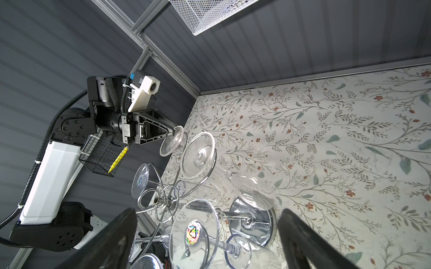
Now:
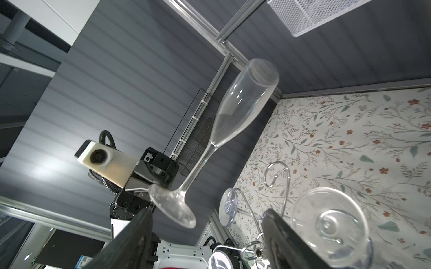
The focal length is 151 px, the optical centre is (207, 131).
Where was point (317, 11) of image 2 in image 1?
[204, 17]
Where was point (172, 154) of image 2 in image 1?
[81, 153]
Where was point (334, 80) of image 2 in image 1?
[233, 79]
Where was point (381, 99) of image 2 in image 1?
[257, 93]
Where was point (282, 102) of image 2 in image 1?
[199, 98]
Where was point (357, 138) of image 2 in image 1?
[245, 120]
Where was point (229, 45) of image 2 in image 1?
[147, 38]
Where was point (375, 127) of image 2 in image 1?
[254, 112]
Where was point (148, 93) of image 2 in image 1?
[37, 78]
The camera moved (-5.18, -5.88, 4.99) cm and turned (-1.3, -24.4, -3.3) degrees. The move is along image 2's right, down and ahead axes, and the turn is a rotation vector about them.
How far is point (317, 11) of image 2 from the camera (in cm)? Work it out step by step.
Same point in image 1: (204, 17)
Lens distortion: small, but non-square pixels can throw off triangulation
Estimated depth ~ 30.5 cm
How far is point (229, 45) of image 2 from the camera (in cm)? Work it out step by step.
Same point in image 1: (147, 38)
Lens distortion: small, but non-square pixels can throw off triangulation
Estimated depth ~ 75.7 cm
